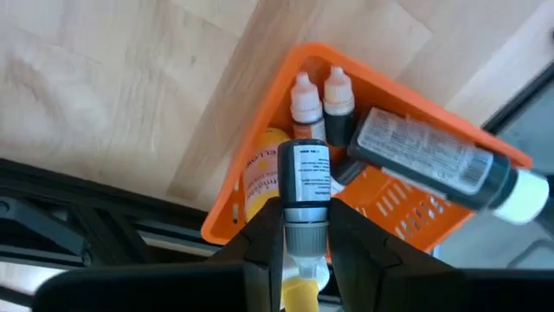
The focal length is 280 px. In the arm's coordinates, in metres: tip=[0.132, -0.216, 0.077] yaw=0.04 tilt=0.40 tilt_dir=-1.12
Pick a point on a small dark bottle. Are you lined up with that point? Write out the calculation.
Small dark bottle: pixel (305, 187)
Spot straight below the gripper: (305, 207)
Offset right in the image ~ -0.001 m
Offset up in the image ~ 0.016 m
Image right, in the arm's axes = (cos(yaw), sin(yaw)) = (cos(0.04), sin(0.04)) = (0.999, 0.040)
Image up, in the arm's axes = (-sin(yaw), cos(yaw)) = (-0.040, 0.999)
Move = offset right * image right + offset up * image up = -0.001 * (0.999, 0.040) + 0.016 * (-0.040, 0.999) = (-0.002, 0.016) m
New position = tip + move = (0.132, -0.216) + (-0.002, 0.016) = (0.130, -0.200) m
Distance to move = sqrt((-0.002)**2 + 0.016**2) = 0.016 m
Lined up (within 0.02 m)? 0.016 < 0.02, so yes
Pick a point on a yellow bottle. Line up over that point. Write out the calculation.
Yellow bottle: pixel (263, 169)
Spot straight below the gripper: (305, 207)
Offset right in the image ~ -0.012 m
Offset up in the image ~ -0.015 m (as if seen from straight overhead; perspective puts the point's pixel above the landing spot)
Image right, in the arm's axes = (cos(yaw), sin(yaw)) = (cos(0.04), sin(0.04)) = (0.999, 0.040)
Image up, in the arm's axes = (-sin(yaw), cos(yaw)) = (-0.040, 0.999)
Move = offset right * image right + offset up * image up = -0.012 * (0.999, 0.040) + (-0.015) * (-0.040, 0.999) = (-0.011, -0.015) m
New position = tip + move = (0.132, -0.216) + (-0.011, -0.015) = (0.121, -0.231) m
Distance to move = sqrt((-0.011)**2 + (-0.015)**2) = 0.019 m
Lined up already (within 0.02 m)? 0.019 < 0.02, so yes
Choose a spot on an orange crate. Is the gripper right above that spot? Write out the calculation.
Orange crate: pixel (400, 204)
Spot straight below the gripper: (305, 207)
Offset right in the image ~ 0.089 m
Offset up in the image ~ -0.076 m
Image right, in the arm's axes = (cos(yaw), sin(yaw)) = (cos(0.04), sin(0.04)) = (0.999, 0.040)
Image up, in the arm's axes = (-sin(yaw), cos(yaw)) = (-0.040, 0.999)
Move = offset right * image right + offset up * image up = 0.089 * (0.999, 0.040) + (-0.076) * (-0.040, 0.999) = (0.092, -0.072) m
New position = tip + move = (0.132, -0.216) + (0.092, -0.072) = (0.224, -0.288) m
Distance to move = sqrt(0.092**2 + (-0.072)**2) = 0.117 m
Lined up (within 0.02 m)? 0.117 >= 0.02, so no
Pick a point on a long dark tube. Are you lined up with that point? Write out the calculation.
Long dark tube: pixel (441, 160)
Spot straight below the gripper: (305, 207)
Offset right in the image ~ 0.083 m
Offset up in the image ~ -0.013 m (as if seen from straight overhead; perspective puts the point's pixel above the landing spot)
Image right, in the arm's axes = (cos(yaw), sin(yaw)) = (cos(0.04), sin(0.04)) = (0.999, 0.040)
Image up, in the arm's axes = (-sin(yaw), cos(yaw)) = (-0.040, 0.999)
Move = offset right * image right + offset up * image up = 0.083 * (0.999, 0.040) + (-0.013) * (-0.040, 0.999) = (0.083, -0.010) m
New position = tip + move = (0.132, -0.216) + (0.083, -0.010) = (0.215, -0.226) m
Distance to move = sqrt(0.083**2 + (-0.010)**2) = 0.084 m
Lined up (within 0.02 m)? 0.084 >= 0.02, so no
